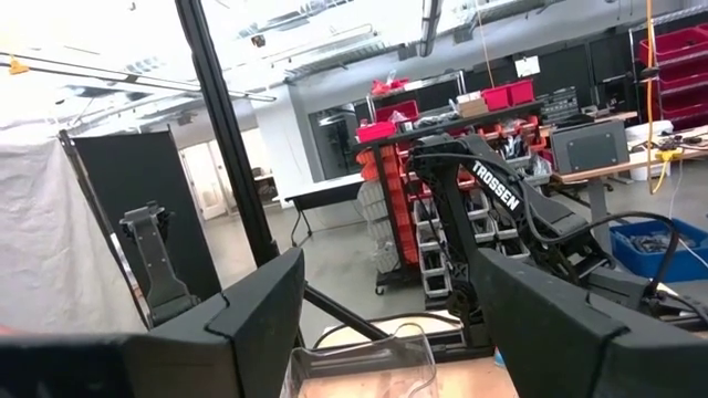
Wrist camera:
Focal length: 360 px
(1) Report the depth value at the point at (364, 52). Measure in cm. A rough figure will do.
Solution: 488 centimetres from the camera.
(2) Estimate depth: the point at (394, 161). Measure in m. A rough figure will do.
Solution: It's roughly 2.54 metres from the lens.
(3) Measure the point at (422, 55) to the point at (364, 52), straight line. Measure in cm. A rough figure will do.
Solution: 78 centimetres or so.
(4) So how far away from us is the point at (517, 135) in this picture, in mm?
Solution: The depth is 2072 millimetres.
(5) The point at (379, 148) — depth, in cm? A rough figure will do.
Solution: It's 255 centimetres away.
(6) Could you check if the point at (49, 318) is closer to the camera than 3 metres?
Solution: Yes.
